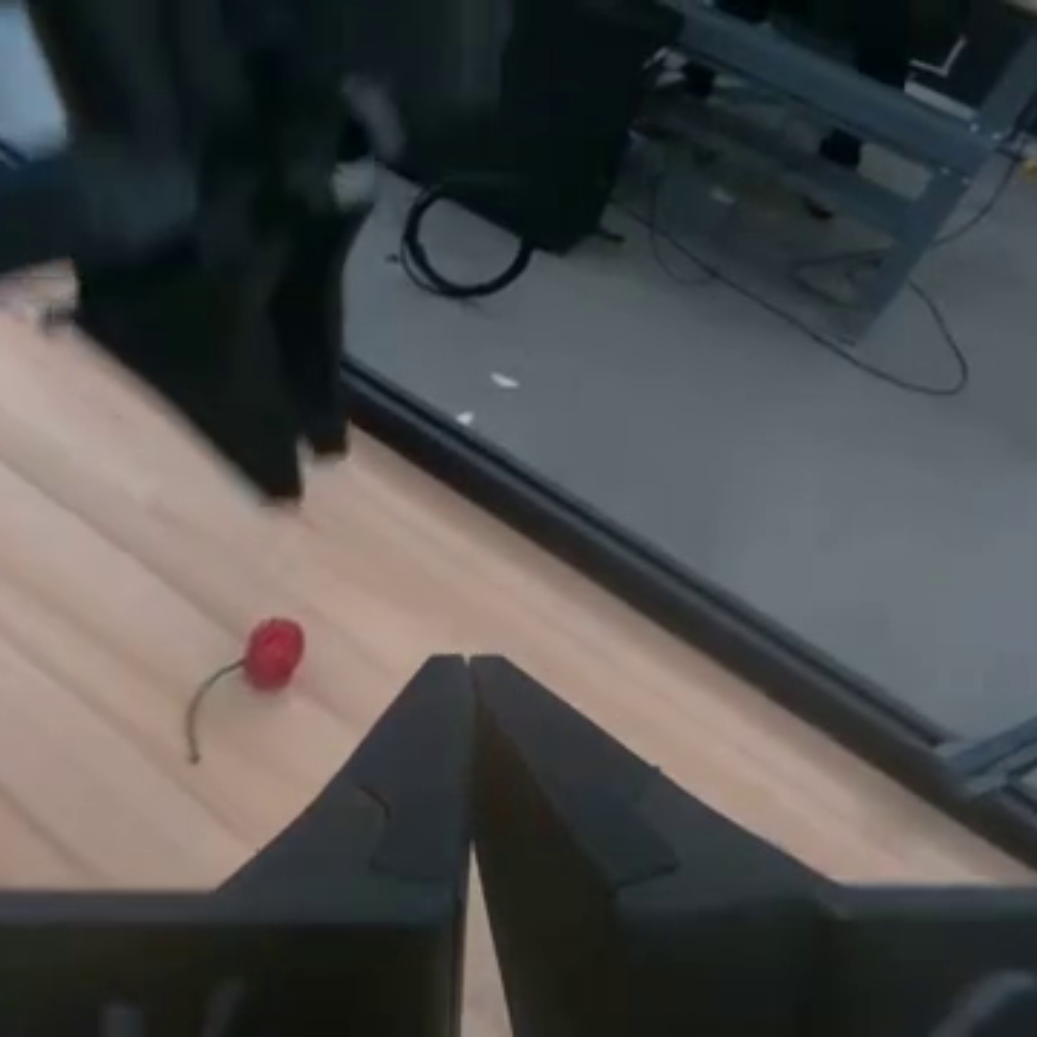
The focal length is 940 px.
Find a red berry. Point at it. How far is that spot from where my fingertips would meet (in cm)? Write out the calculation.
Where the fingertips would meet: at (480, 683), depth ≈ 10.9 cm
Red berry: at (272, 652), depth ≈ 32.5 cm
Ahead = object depth - fingertip depth = 32.5 - 10.9 = 21.6 cm
Right of the fingertips ≈ -5.1 cm
Down from the fingertips ≈ 2.6 cm
Straight-line distance = √(ahead² + right² + down²) = √(21.6² + (-5.1)² + 2.6²) = 22.3 cm
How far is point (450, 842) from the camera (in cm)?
6.3
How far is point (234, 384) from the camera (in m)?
0.235
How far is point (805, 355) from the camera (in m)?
2.411
